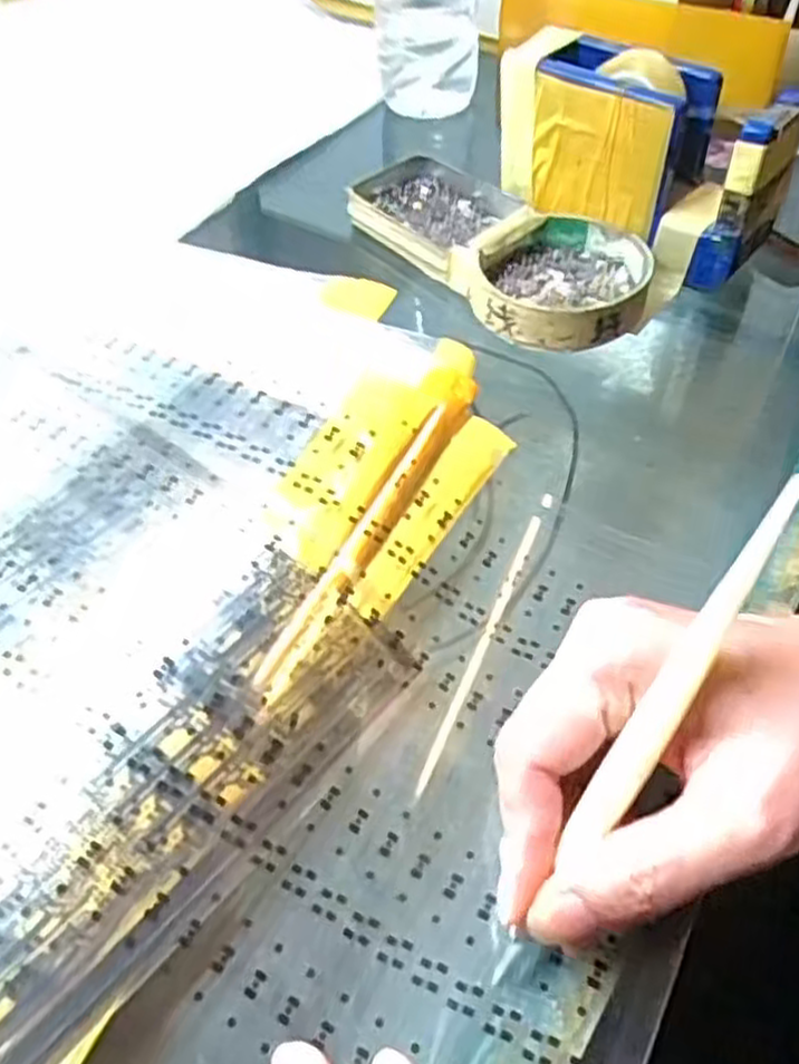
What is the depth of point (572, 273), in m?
0.38
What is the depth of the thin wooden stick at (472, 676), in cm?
27.9
